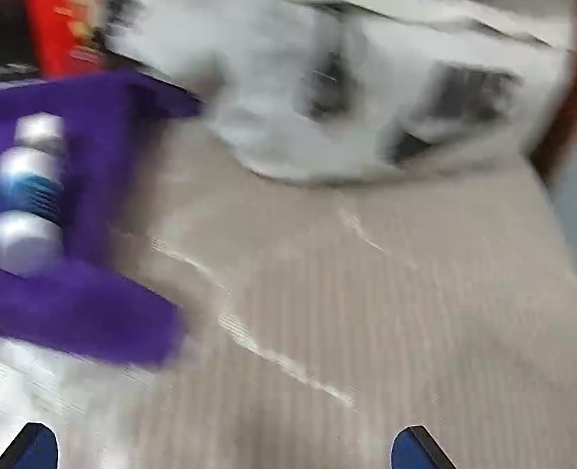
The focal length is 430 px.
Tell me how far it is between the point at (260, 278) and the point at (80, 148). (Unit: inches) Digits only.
6.6

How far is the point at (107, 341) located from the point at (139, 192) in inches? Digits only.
4.7

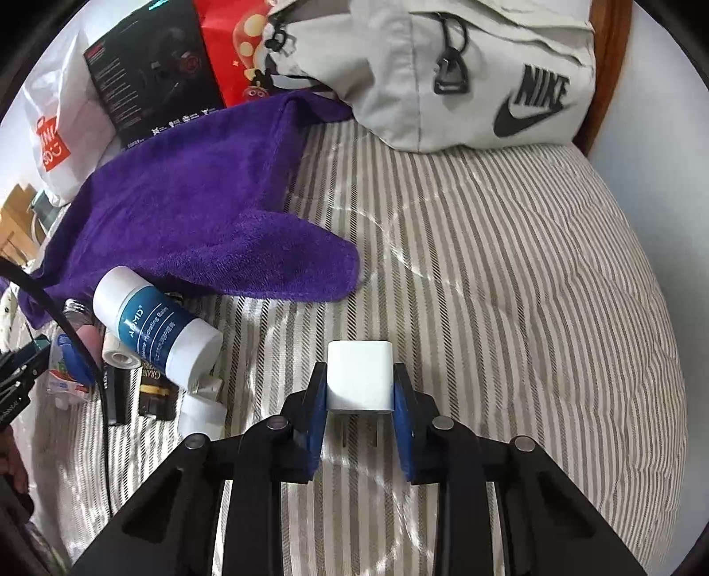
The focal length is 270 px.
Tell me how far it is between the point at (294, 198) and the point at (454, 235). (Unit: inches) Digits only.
4.6

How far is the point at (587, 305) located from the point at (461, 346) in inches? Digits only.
4.2

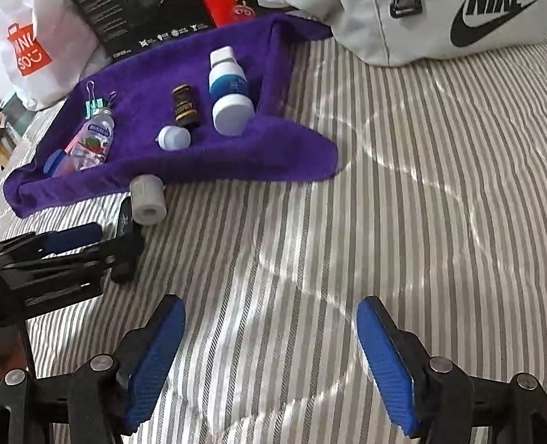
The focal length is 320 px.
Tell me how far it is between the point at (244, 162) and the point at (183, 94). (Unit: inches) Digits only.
5.9

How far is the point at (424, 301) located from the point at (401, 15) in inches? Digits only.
8.8

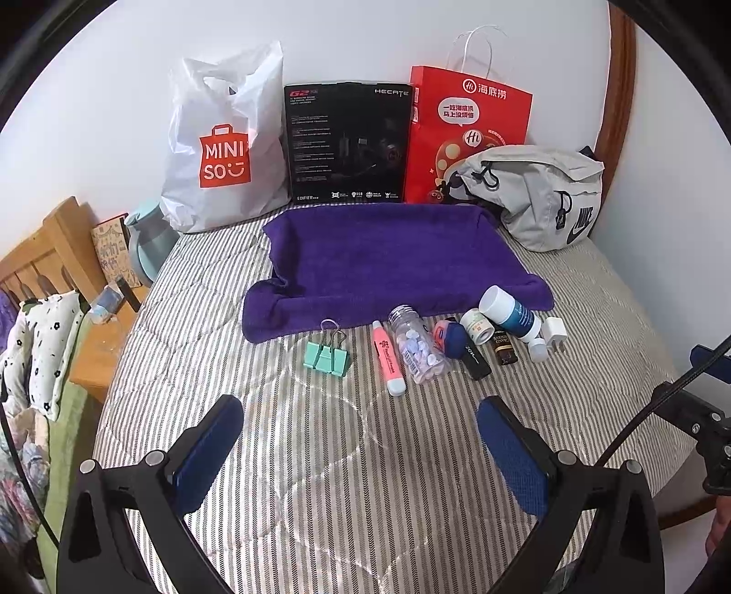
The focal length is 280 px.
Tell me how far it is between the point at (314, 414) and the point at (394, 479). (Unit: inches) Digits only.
3.7

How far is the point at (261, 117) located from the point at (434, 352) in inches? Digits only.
16.3

